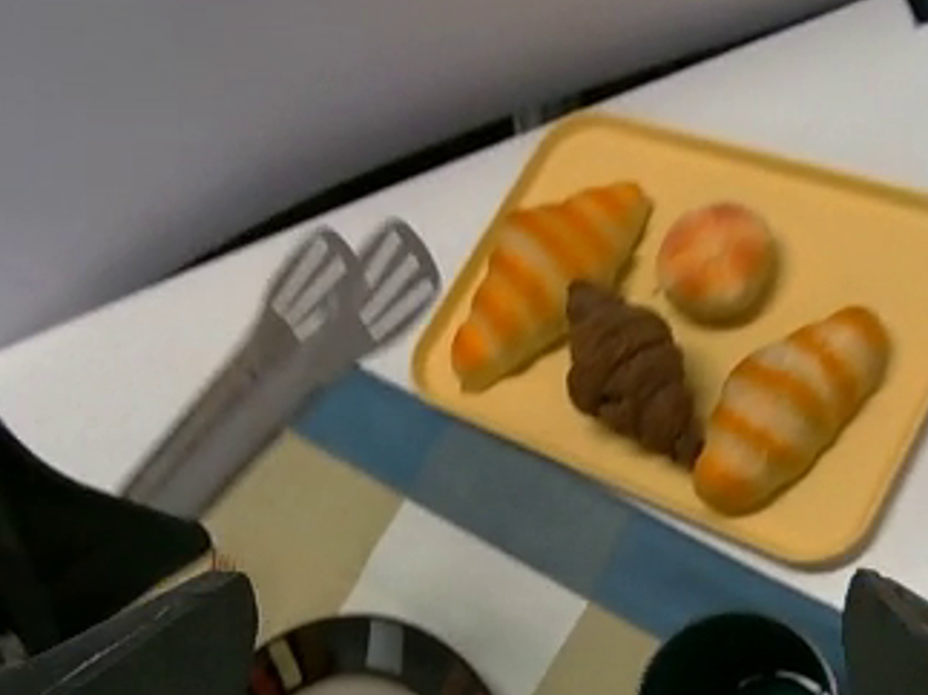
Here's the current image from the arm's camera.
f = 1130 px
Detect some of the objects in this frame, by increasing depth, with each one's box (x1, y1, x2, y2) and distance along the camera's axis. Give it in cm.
orange striped bread: [695, 307, 891, 514]; 56.9 cm
brown croissant: [566, 281, 701, 468]; 58.6 cm
round bread bun: [655, 204, 779, 325]; 61.7 cm
orange striped bread: [451, 181, 652, 391]; 65.1 cm

